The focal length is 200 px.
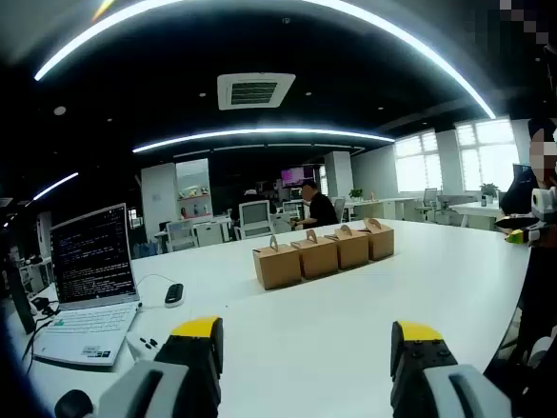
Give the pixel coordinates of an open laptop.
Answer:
[89,281]

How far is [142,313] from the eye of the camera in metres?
0.349

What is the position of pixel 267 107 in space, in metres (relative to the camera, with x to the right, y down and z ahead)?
(-0.213, -1.582, 2.844)

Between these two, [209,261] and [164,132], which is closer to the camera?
[209,261]

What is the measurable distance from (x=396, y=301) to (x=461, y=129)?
5284 mm

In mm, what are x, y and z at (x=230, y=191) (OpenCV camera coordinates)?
(-1270, -468, 5268)

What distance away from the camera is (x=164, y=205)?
4.660 metres

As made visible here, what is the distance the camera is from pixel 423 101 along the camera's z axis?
8.564ft

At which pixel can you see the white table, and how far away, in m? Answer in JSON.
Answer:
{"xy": [307, 348], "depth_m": 0.228}

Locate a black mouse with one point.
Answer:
[73,408]

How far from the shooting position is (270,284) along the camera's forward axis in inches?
17.72

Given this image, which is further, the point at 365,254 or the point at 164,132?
the point at 164,132

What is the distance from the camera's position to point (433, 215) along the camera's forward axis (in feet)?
12.236

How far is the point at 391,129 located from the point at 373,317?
17.561 ft

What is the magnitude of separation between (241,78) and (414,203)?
4557 mm

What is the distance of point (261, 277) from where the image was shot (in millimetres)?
460

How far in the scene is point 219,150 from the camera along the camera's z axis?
5023 millimetres

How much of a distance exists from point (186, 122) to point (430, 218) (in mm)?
5490

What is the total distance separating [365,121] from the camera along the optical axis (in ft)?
12.708

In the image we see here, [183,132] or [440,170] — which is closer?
[183,132]
